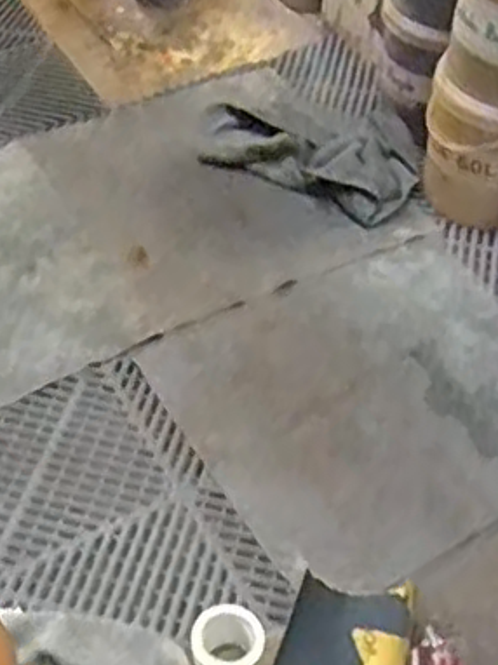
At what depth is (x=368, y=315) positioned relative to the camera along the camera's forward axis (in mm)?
1069

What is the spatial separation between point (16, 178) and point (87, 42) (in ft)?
1.11

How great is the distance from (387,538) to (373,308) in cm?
28.8

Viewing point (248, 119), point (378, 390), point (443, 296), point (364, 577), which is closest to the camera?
point (364, 577)

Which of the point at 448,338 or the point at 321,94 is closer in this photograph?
the point at 448,338

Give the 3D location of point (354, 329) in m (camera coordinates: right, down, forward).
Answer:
(0.112, -0.003, 1.052)

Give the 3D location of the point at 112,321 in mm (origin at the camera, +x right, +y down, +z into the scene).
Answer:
(-148, -12, 1053)

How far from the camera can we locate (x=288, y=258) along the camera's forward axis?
1118mm

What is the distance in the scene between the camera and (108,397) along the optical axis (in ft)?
3.21

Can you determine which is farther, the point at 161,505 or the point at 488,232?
the point at 488,232

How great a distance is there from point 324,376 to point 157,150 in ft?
1.41

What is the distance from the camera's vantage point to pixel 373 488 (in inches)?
35.82

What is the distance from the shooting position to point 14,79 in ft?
4.38

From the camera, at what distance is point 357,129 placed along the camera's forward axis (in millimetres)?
1221

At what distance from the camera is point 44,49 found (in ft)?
4.48

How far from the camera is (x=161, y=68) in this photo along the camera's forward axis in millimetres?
1395

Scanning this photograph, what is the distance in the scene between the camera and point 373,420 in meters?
0.96

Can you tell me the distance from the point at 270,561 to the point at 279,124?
1.929 feet

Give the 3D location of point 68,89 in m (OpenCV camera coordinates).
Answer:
(-0.246, -0.331, 1.306)

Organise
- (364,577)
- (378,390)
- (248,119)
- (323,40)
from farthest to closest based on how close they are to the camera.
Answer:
(323,40) → (248,119) → (378,390) → (364,577)

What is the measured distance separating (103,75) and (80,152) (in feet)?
0.57

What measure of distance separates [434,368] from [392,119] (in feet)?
1.27

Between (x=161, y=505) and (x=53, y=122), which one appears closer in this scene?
(x=161, y=505)
